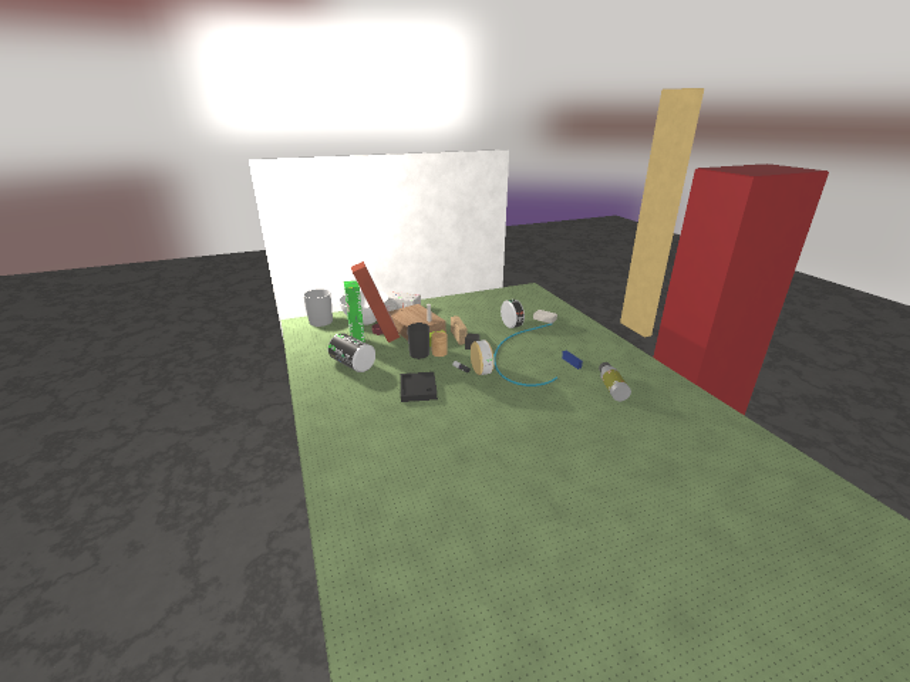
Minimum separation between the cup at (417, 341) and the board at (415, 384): 9.5 cm
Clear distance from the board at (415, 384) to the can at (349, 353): 9.2 cm
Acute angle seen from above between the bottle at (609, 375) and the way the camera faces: 2°
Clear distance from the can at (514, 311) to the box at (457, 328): 14.1 cm
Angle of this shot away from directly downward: 63°
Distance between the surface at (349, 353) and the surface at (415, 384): 19.2 cm
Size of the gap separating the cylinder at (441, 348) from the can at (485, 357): 8.4 cm
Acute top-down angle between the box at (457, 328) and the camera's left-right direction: 75°
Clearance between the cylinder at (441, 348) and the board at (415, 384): 10.2 cm
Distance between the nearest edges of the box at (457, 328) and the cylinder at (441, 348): 5.3 cm
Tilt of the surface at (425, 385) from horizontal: 1°
